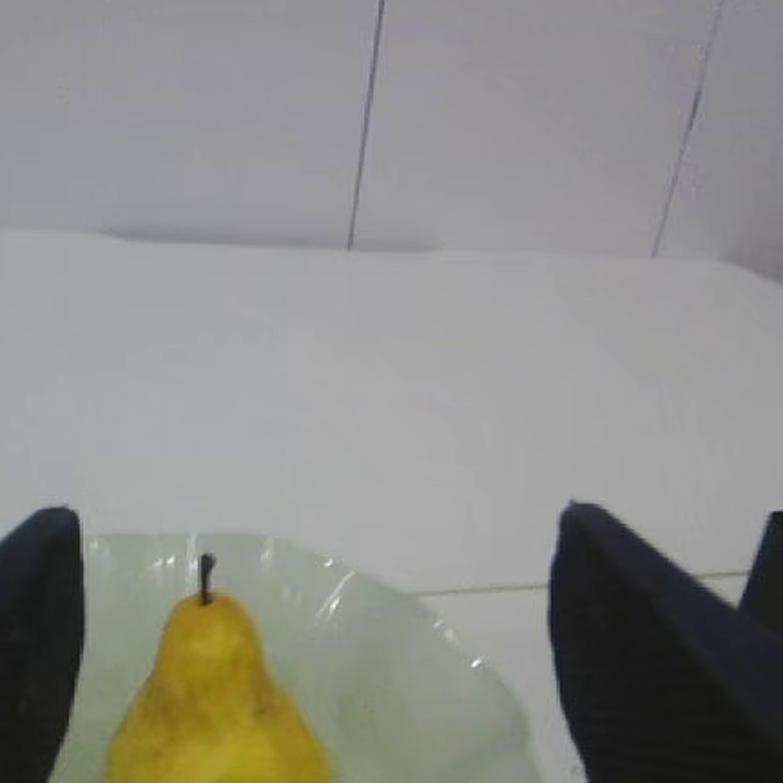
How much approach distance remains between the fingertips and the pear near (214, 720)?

~10.6 cm.

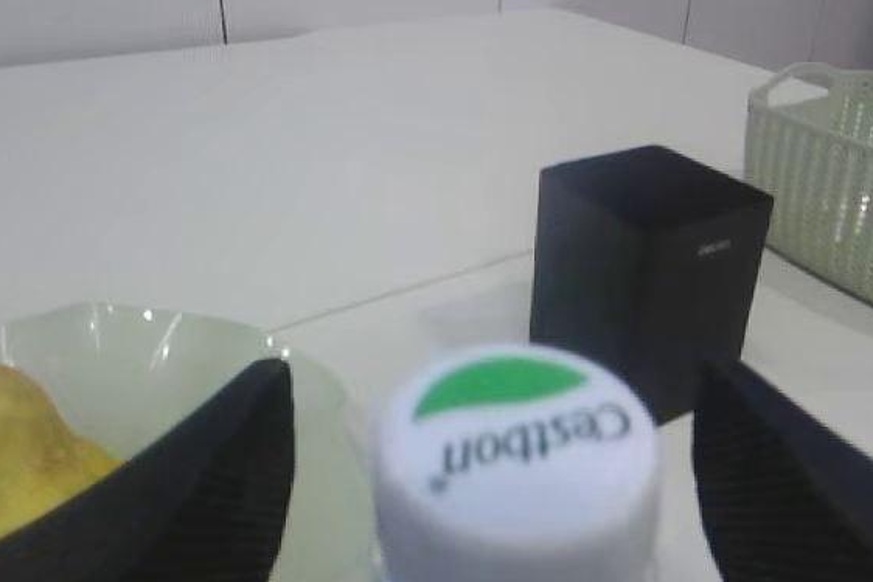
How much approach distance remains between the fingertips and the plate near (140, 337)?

~19.0 cm.

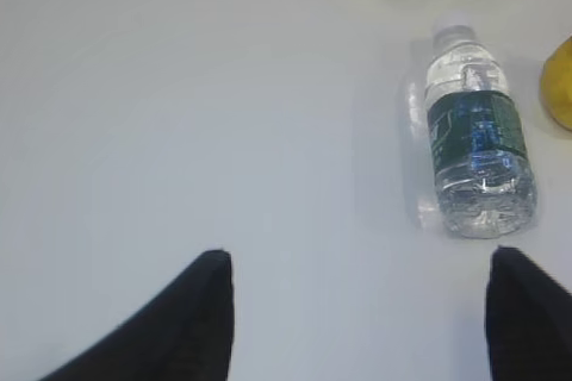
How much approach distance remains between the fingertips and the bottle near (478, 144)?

~23.2 cm.

